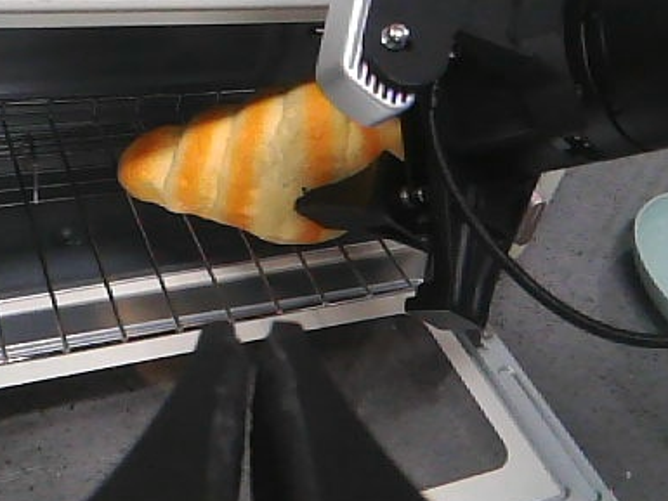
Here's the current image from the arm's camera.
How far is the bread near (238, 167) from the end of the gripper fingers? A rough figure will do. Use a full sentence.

Measured at the fingertips, my distance to the bread near (238, 167) is 10 inches.

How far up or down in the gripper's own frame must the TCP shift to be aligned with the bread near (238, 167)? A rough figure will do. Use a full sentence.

The up/down offset of the bread near (238, 167) from the tool axis, in the gripper's own frame, is 3 inches down.

